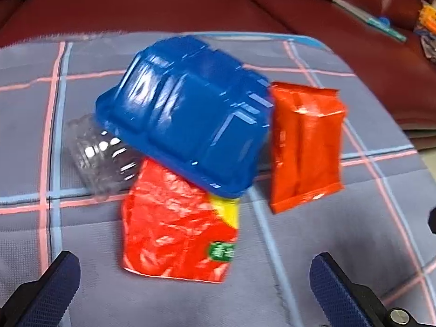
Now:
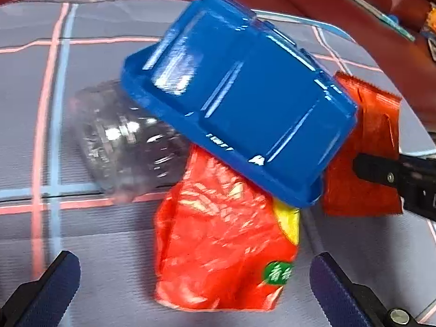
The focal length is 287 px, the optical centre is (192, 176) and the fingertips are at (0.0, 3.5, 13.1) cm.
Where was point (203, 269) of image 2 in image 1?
[155, 243]
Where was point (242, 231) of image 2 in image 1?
[183, 216]
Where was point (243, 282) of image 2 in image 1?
[189, 256]
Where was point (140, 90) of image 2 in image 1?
[107, 119]
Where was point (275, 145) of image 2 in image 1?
[203, 150]
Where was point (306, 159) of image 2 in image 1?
[228, 160]
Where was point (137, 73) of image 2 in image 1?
[106, 107]
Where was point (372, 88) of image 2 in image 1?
[317, 95]
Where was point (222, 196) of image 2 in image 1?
[166, 190]
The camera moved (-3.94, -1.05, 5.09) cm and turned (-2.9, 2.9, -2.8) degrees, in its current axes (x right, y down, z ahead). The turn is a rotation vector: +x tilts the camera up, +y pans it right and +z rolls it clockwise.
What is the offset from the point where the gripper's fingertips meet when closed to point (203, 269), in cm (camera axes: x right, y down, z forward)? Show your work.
Match in image 1: (155, 243)
Lens distortion: small
Corrected for the turn = (155, 243) rotated by (2.9, -2.9, 2.8) degrees = (138, 226)
Disparity in x = 138 - 203 = -65 px
Pixels from centre = 138 - 192 = -54 px
Depth = (focal length × move right - pixels from centre × move ahead) / disparity = (287 × (-3.94) - (-54) × 5.09) / (-65) = (-1130.78 - (-274.86)) / (-65) = -855.92 / (-65) = 13.2 cm
Right of the camera = (x - centre x) × depth / focal length = (203 - 192) × 13.2 / 287 = 0.5 cm
Down from the camera = (y - centre y) × depth / focal length = (269 - 176) × 13.2 / 287 = 4.3 cm
Offset = (right, down, depth) - fingertips = (0.5, 4.3, 13.2) - (0.0, 3.5, 13.1) = (0.5, 0.8, 0.1) cm
Between the fingers? yes
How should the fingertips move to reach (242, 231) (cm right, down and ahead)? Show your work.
Match in image 1: (183, 216)
Lens distortion: small
Corrected for the turn = (183, 216) rotated by (2.9, -2.9, 2.8) degrees = (167, 201)
Disparity in x = 167 - 242 = -75 px
Pixels from centre = 167 - 192 = -25 px
Depth = (focal length × move right - pixels from centre × move ahead) / disparity = (287 × (-3.94) - (-25) × 5.09) / (-75) = (-1130.78 - (-127.25)) / (-75) = -1003.53 / (-75) = 13.4 cm
Right of the camera ≈ 2.3 cm
Down from the camera ≈ 2.7 cm
Offset = (right, down, depth) - fingertips = (2.3, 2.7, 13.4) - (0.0, 3.5, 13.1) = (2.3, -0.8, 0.3) cm
Between the fingers? maybe
